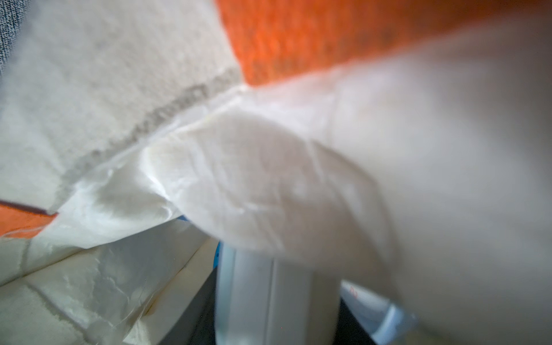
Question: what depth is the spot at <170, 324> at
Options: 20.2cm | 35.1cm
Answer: 20.2cm

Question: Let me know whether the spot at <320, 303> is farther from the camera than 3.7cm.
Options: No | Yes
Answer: Yes

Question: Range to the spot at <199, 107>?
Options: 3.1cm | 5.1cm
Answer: 5.1cm

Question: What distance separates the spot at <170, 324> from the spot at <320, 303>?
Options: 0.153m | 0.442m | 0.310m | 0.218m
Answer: 0.218m

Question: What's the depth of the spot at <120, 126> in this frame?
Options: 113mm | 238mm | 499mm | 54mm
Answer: 54mm

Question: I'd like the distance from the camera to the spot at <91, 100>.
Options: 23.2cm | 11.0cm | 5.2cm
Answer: 5.2cm

